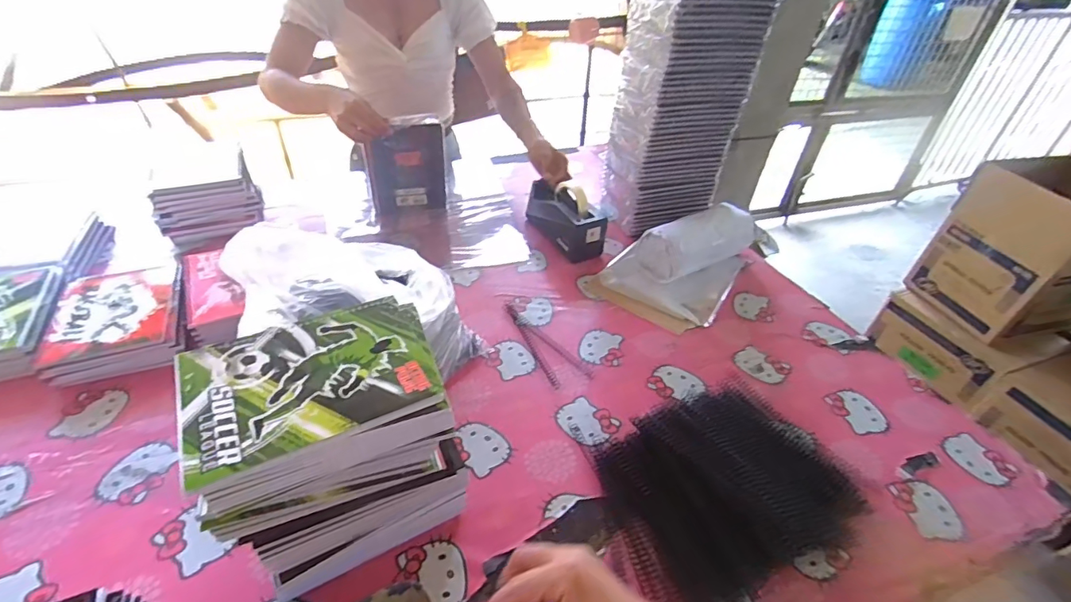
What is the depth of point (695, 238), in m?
0.93
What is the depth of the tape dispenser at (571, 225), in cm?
101.1
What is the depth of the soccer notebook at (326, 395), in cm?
44.0
